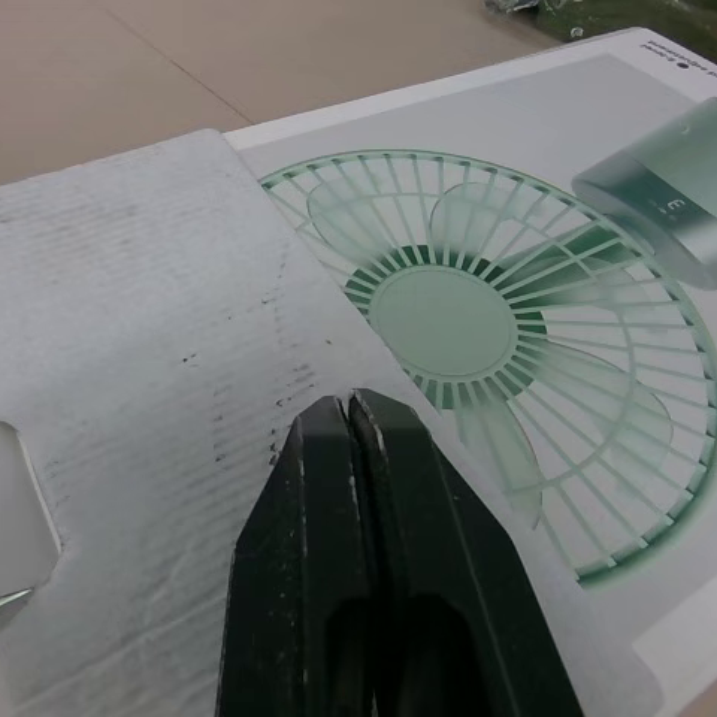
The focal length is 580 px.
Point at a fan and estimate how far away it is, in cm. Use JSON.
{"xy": [568, 362], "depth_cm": 11.5}
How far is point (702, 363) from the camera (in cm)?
11.7
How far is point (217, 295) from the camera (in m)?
0.12
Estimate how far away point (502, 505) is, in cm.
9.8
